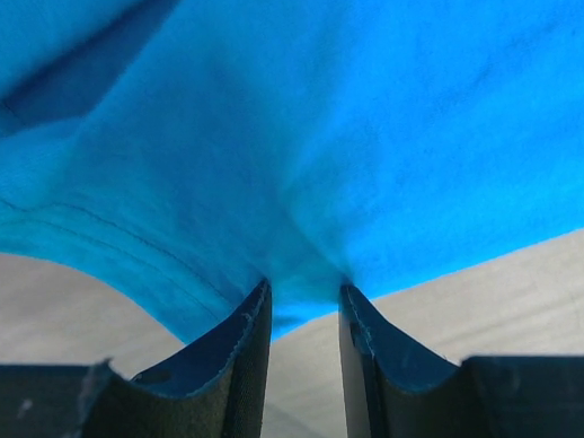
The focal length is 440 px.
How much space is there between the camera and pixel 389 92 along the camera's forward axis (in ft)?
0.36

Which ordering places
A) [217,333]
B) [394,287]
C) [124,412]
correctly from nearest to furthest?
[124,412]
[217,333]
[394,287]

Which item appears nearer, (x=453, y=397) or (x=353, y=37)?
(x=453, y=397)

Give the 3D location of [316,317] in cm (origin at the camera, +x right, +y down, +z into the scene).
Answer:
(0.9, 3.8, 16.7)

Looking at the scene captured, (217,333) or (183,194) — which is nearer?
(217,333)

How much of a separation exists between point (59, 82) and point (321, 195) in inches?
2.83

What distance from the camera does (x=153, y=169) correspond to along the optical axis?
12.4 cm

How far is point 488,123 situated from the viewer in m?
0.12

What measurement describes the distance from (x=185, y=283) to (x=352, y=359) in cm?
7.2

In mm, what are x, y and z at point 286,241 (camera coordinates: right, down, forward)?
(-1, 7, 142)

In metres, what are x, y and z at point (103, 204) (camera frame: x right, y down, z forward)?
(-0.053, -0.004, 0.129)

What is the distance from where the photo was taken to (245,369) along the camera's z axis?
8.1 centimetres

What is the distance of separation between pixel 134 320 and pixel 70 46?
95 mm

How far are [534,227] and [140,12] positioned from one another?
0.426 feet

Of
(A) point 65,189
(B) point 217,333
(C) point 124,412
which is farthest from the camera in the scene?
(A) point 65,189

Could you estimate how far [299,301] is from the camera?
15.9 cm

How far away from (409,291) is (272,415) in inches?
4.47

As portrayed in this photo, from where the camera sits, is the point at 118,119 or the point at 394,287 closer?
the point at 118,119

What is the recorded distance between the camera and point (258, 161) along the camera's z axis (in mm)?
124

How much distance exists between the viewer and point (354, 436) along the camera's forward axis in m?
0.10

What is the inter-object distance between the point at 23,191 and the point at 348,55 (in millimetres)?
89

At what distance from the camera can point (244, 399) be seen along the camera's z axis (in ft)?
0.26

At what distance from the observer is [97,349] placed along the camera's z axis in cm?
17.1
